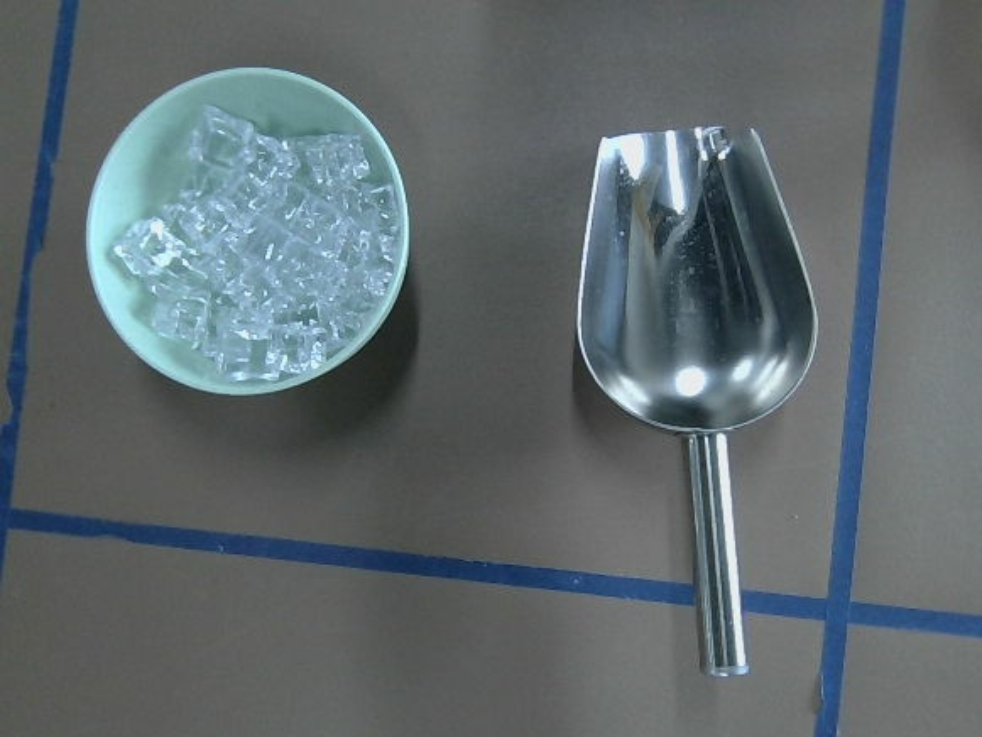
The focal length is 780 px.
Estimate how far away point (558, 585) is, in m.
0.363
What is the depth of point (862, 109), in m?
0.365
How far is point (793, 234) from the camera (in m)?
0.332
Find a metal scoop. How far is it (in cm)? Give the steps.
Location: (697, 308)
Edge pixels: (697, 129), (697, 605)
Size in pixels = 605 - 129 = 476 px
Real size: about 21.3 cm
Distance = focal length * real size / size in pixels = 780 * 21.3 / 476 = 34.9 cm
